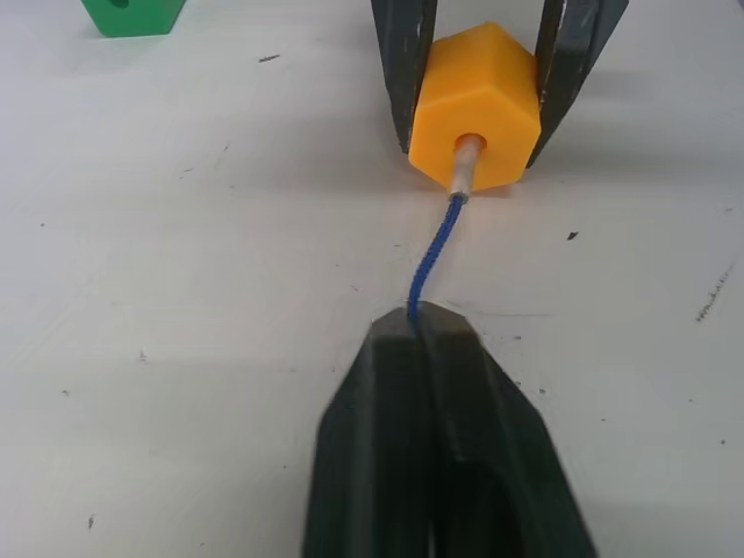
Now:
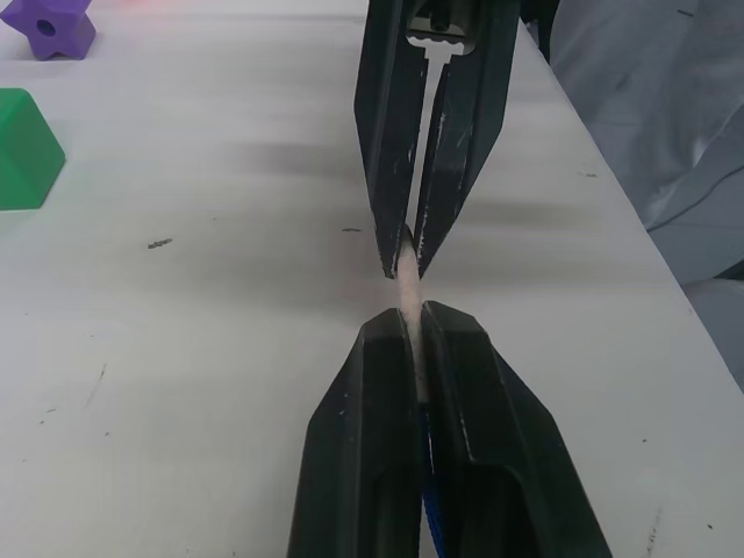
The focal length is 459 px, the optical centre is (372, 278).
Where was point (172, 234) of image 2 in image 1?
[279, 50]
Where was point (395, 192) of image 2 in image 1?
moved
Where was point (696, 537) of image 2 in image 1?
out of view
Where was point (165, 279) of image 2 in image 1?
[275, 85]
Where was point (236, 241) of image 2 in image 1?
[336, 56]
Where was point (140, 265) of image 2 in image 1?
[253, 75]
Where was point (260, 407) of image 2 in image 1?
[359, 173]
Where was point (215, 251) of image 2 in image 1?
[318, 64]
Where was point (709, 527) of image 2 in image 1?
out of view
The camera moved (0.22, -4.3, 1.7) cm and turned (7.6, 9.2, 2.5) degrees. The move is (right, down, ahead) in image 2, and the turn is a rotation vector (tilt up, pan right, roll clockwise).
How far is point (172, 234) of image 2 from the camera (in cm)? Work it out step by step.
Match in image 1: (279, 50)
Lens distortion: small
Corrected for the turn = (279, 50) rotated by (-7.6, -9.2, -2.5) degrees = (198, 119)
Shift in y = 119 − 234 = -115 px
Pixels from centre = 119 − 278 = -159 px
Depth = (focal length × move down − pixels from centre × move ahead) ÷ shift = (459 × (-4.3) − (-159) × 1.7) ÷ (-115) = (-1973.7 − (-270.3)) ÷ (-115) = -1703.4 ÷ (-115) = 14.8 cm
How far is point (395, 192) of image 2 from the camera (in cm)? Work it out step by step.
Match in image 1: it moved, so can't triangulate
Estimated depth ≈ 10.2 cm
